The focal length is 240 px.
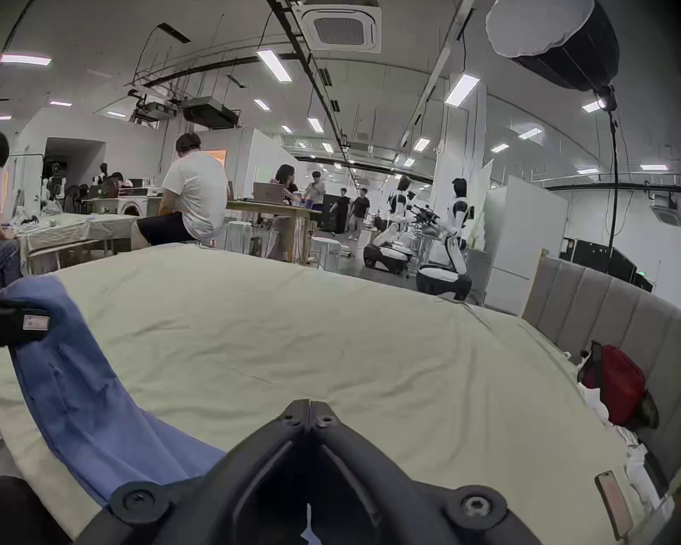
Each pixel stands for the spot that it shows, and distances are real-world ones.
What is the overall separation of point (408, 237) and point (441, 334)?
11.956 ft

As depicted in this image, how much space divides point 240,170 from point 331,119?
10.121 ft

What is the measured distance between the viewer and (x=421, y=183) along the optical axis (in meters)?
7.528

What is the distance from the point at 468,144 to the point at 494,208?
10.308 feet

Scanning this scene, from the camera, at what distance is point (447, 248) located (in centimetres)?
292.5

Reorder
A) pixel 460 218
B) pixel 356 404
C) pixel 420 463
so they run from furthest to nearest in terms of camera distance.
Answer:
pixel 460 218 → pixel 356 404 → pixel 420 463

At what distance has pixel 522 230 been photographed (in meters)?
2.571

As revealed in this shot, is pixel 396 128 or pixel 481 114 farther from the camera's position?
pixel 396 128

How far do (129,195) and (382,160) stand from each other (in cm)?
774.5

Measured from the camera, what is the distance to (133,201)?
1.949m

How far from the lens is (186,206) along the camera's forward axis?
142.7cm

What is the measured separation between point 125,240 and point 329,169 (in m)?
7.459

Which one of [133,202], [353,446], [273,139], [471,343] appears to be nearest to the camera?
[353,446]

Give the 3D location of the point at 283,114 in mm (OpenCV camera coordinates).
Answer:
(-1657, -5137, 6691)

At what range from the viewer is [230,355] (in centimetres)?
38.8

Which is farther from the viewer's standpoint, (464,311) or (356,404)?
(464,311)

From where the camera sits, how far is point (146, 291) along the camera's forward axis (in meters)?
0.541

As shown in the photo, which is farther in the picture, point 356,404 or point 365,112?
point 365,112

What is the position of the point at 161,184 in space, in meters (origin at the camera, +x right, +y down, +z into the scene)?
(-5.443, -2.913, 5.906)

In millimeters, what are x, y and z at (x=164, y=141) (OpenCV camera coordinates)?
(-5313, -4311, 5585)

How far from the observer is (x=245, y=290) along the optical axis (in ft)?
2.326

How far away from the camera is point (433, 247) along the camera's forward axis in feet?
12.263

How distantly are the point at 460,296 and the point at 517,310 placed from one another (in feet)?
3.011
